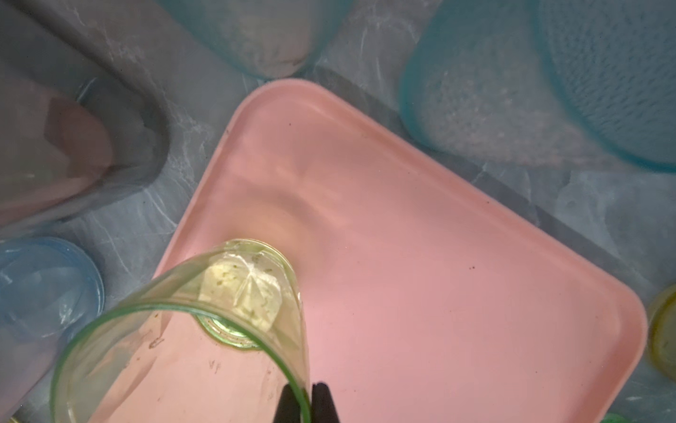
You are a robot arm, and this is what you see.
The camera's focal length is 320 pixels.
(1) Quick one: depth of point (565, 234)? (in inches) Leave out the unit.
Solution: 8.0
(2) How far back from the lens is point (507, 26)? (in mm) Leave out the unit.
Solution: 75
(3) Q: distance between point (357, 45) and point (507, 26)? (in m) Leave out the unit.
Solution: 0.112
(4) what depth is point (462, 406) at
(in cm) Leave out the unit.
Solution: 20.3
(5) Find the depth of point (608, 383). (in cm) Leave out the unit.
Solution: 20.6
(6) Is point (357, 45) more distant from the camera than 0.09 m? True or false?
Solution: true
